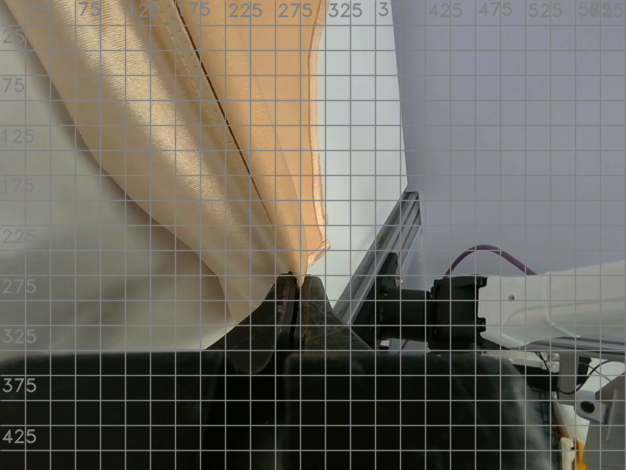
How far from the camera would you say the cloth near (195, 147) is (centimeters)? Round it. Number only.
14
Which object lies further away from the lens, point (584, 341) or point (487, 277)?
point (584, 341)
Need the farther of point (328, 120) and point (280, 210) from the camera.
point (328, 120)
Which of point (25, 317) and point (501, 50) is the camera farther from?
point (501, 50)
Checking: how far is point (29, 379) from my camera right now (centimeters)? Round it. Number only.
3
